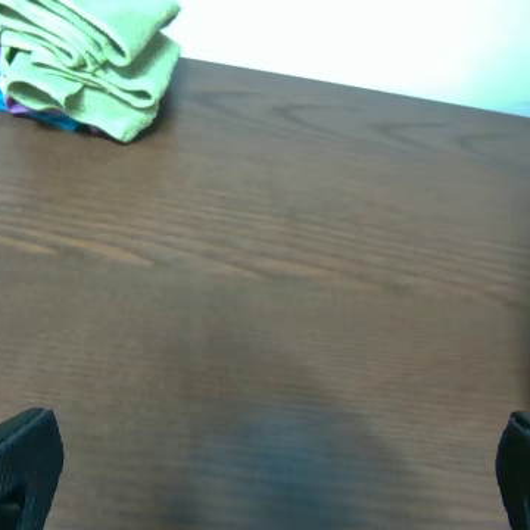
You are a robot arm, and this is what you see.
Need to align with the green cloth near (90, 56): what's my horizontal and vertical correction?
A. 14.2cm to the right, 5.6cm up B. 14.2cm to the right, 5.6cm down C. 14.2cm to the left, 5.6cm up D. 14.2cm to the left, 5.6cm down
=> C
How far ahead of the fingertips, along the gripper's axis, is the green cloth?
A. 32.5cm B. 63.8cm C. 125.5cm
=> A
